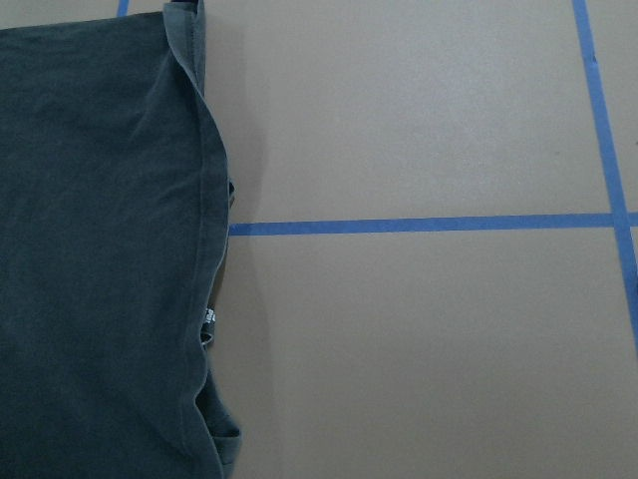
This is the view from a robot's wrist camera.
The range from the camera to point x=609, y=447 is 26.8 centimeters.
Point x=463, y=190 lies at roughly 33.1 centimeters from the camera.
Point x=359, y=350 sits 30.4 centimeters from the camera.
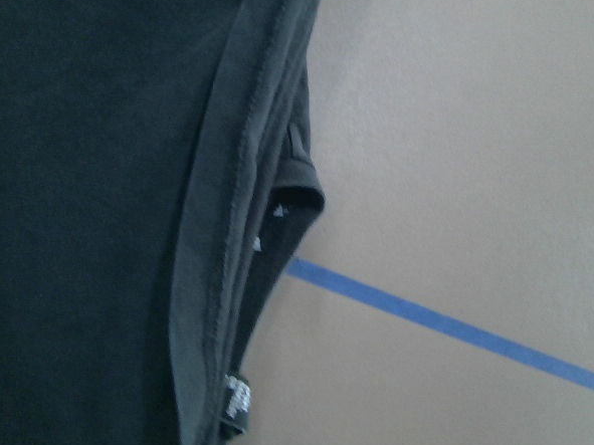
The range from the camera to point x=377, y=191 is 26.0 centimeters.
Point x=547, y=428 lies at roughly 26.9 centimeters from the camera.
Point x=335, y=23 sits 26.9 centimeters from the camera.
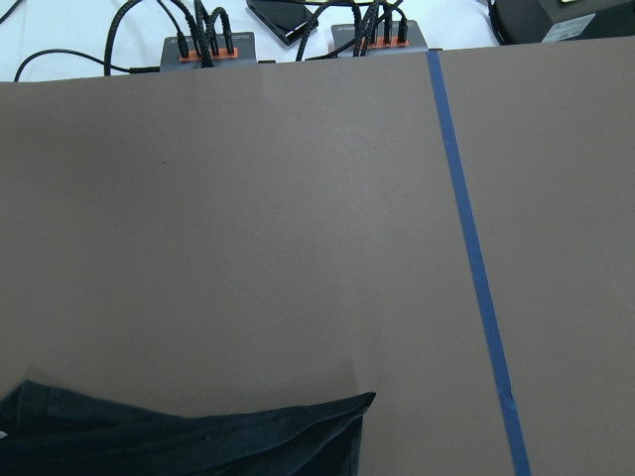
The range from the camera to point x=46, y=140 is 33.9 centimeters.
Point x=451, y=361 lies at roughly 30.2 centimeters from the camera.
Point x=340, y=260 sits 32.1 centimeters from the camera.
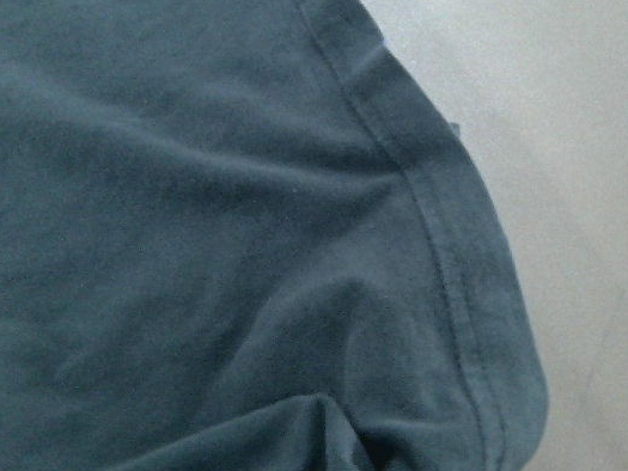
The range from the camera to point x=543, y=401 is 15.7 centimeters.
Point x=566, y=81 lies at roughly 21.1 centimeters from the camera.
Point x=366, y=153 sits 19.3 centimeters from the camera.
